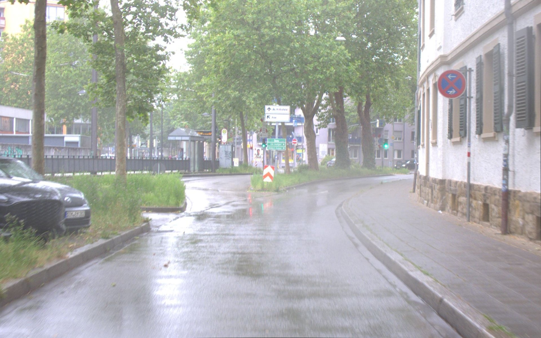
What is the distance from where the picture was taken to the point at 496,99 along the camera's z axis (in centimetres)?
1863

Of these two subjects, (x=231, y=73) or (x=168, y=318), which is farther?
(x=231, y=73)

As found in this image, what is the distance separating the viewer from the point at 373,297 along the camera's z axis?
9806mm

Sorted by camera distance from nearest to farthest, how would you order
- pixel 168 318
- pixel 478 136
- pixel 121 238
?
pixel 168 318
pixel 121 238
pixel 478 136

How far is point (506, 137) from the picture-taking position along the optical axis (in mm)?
17212

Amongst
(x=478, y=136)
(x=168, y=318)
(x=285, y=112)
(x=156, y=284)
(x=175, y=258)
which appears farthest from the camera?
(x=285, y=112)

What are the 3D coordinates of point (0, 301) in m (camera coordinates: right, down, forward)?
(-2.53, 1.27, 9.11)

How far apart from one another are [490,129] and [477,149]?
0.74 m

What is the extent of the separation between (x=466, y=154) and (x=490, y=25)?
3.81m

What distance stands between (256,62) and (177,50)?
23716 millimetres

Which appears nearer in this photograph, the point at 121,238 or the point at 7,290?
the point at 7,290

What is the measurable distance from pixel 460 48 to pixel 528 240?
9.51m

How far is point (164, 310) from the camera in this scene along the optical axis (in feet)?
28.4

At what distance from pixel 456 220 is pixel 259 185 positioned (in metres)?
28.7

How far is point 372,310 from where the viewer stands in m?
8.92

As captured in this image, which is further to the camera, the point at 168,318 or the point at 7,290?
the point at 7,290

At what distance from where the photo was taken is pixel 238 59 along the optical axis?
180ft

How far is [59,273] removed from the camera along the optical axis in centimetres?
1142

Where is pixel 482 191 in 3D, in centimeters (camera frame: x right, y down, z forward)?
(427, 52, 1928)

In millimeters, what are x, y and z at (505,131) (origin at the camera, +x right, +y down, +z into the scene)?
(4231, -603, 17260)

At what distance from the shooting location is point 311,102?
210 feet

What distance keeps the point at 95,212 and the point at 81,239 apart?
2593 millimetres

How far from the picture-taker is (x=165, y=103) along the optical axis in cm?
3111
